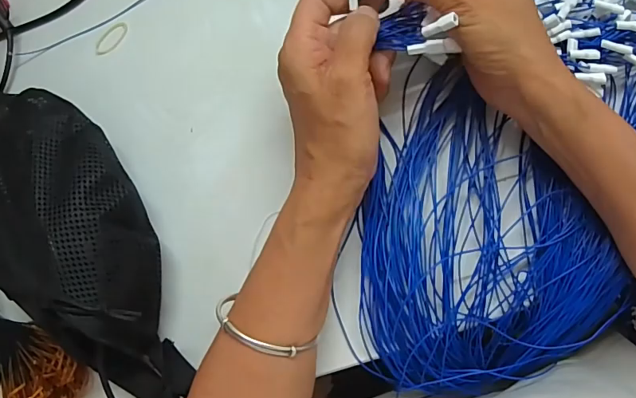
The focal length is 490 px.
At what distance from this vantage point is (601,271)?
0.28 m

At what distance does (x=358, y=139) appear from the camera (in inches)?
10.21

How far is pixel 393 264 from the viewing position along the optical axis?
310 millimetres

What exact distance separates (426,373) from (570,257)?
0.399 ft

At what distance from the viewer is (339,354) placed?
1.051 feet

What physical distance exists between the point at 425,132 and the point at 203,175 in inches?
6.27

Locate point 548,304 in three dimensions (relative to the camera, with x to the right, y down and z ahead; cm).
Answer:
(14.8, 6.6, 28.6)

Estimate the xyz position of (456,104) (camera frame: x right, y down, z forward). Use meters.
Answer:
(0.090, -0.063, 0.309)

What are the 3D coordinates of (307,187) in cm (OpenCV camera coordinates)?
(-0.6, -0.6, 27.1)

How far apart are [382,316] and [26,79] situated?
37.8cm

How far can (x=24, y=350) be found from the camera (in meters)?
0.33

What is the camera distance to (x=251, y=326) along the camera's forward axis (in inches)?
11.01

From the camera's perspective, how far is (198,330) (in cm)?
34.4

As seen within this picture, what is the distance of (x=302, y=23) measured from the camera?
268 mm

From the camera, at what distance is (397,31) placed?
0.27 metres
